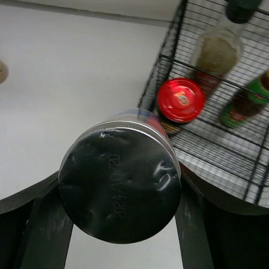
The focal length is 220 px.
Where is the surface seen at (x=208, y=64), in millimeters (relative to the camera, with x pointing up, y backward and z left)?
(94, -297, -100)

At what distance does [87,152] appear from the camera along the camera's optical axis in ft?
0.329

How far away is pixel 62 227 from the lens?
10.9 centimetres

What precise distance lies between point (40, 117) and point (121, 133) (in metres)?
0.447

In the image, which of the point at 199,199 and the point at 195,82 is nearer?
the point at 199,199

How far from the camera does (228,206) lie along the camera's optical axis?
73 millimetres

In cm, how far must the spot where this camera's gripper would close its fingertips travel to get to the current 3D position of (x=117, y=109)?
35.3

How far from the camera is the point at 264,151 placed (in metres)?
0.454

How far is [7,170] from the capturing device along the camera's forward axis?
1.531ft

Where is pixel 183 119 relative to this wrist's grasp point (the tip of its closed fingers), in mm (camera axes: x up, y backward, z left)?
(41, -156, -73)

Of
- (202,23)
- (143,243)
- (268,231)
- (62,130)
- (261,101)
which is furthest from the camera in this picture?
(202,23)

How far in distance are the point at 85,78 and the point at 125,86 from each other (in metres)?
0.096

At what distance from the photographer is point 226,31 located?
0.820 feet

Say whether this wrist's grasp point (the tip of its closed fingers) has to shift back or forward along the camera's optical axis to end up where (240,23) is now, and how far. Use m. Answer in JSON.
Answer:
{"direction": "forward", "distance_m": 0.079}

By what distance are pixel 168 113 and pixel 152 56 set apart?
26.6 centimetres

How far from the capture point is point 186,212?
0.339 feet

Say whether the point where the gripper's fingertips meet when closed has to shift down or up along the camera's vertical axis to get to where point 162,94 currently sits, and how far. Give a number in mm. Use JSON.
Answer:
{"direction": "up", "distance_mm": 76}

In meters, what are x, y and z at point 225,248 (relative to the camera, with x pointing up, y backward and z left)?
(-0.032, -0.061, -0.026)

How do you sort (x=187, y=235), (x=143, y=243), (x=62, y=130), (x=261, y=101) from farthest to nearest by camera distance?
(x=62, y=130) → (x=143, y=243) → (x=261, y=101) → (x=187, y=235)

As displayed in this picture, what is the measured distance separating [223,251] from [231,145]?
0.435 metres

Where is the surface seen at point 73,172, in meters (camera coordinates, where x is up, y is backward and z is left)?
(-0.017, -0.102, 0.028)

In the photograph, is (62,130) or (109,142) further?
(62,130)

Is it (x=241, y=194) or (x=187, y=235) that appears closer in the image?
(x=187, y=235)

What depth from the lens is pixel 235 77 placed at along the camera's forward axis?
500 millimetres

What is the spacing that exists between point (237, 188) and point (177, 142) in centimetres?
15.0

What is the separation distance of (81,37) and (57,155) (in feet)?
0.975

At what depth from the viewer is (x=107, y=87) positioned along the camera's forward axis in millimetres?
507
